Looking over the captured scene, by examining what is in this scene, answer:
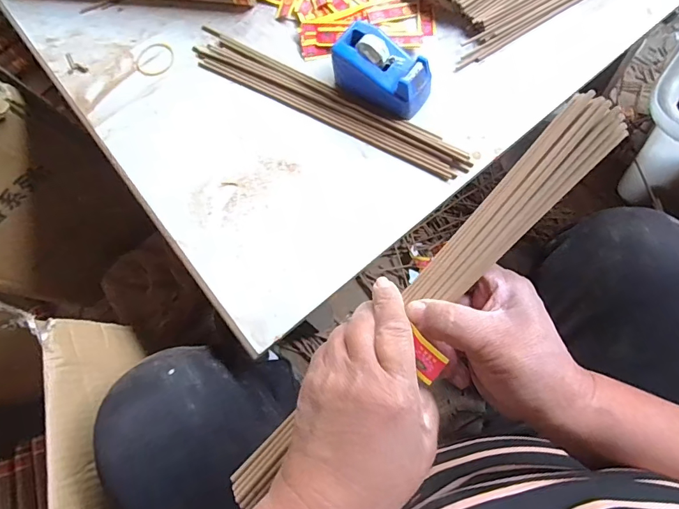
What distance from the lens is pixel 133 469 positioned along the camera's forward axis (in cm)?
36.1

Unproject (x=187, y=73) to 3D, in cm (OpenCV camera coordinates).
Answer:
(-17.0, -20.8, 50.3)

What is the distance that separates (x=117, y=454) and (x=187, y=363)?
84 millimetres

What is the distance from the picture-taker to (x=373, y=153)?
44.4 centimetres

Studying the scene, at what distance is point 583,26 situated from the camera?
454 mm

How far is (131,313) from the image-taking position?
2.729ft

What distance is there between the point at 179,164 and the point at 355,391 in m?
0.342

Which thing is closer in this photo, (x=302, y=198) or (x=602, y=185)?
(x=302, y=198)

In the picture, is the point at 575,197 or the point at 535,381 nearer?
the point at 535,381

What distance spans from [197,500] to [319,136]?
0.340m

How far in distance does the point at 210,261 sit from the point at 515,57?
0.389 m

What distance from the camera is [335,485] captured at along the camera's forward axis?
0.217 meters

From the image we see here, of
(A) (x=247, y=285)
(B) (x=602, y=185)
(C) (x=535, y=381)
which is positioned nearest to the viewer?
(C) (x=535, y=381)

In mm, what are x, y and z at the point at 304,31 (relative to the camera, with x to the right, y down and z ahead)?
(-38, -256, 490)

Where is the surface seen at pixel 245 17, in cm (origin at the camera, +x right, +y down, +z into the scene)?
(-10.9, -28.2, 51.5)

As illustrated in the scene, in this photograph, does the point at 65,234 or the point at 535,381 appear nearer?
the point at 535,381

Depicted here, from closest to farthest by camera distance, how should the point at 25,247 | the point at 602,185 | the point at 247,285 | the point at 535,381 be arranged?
the point at 535,381 < the point at 247,285 < the point at 25,247 < the point at 602,185

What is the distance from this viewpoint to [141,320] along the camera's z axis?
82.8cm

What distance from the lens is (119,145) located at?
0.487 m

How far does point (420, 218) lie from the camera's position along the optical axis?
0.422m

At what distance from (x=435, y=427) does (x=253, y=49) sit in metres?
0.448

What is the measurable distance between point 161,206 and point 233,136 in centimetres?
10.2

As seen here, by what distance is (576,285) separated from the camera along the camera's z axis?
0.409 metres
